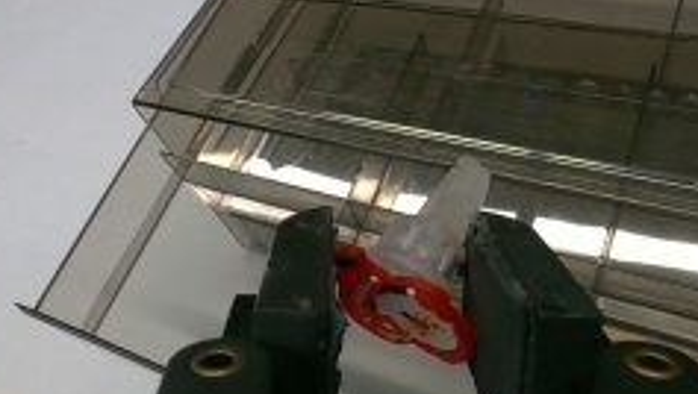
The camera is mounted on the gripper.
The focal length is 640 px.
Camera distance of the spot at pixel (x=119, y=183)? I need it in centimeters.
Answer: 20.3
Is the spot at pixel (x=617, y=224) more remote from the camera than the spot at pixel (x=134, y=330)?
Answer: no
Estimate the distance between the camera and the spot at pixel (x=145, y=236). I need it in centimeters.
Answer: 21.9
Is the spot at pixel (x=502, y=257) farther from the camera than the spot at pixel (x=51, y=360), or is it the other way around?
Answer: spot at pixel (x=51, y=360)
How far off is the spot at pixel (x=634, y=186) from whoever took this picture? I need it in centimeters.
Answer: 15.7
